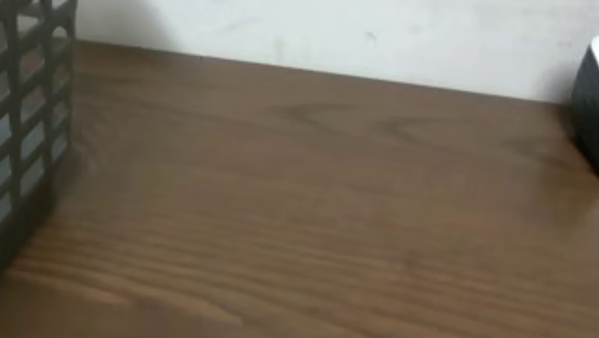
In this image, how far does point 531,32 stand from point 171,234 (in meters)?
0.41

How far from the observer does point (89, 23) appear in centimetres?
61.2

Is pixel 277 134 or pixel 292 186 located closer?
pixel 292 186

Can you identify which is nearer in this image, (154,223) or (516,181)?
(154,223)

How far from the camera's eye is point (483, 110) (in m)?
0.59

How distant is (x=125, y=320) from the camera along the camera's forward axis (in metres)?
0.31

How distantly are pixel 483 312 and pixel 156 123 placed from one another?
29.0 centimetres

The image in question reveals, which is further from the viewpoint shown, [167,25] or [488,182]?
[167,25]

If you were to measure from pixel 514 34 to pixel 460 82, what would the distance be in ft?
0.22

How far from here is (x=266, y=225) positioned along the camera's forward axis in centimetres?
39.7

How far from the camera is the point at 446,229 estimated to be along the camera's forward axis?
0.42m

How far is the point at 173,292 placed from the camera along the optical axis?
13.20 inches

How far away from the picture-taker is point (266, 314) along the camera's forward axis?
330mm

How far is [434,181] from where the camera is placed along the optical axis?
1.543 ft

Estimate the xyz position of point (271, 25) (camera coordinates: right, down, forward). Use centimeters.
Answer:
(-2.9, -14.4, 59.9)

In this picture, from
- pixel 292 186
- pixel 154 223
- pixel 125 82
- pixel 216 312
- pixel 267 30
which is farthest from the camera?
pixel 267 30

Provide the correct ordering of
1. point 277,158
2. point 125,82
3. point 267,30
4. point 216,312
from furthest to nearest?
point 267,30 → point 125,82 → point 277,158 → point 216,312

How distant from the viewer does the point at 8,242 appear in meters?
0.32

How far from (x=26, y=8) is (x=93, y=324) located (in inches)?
6.37

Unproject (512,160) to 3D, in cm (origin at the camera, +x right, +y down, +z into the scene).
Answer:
(17.6, -0.7, 51.1)

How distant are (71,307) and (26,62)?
0.13 meters

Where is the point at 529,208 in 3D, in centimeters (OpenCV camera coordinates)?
(16.7, 2.9, 45.0)

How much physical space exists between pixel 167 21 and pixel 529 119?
367 millimetres
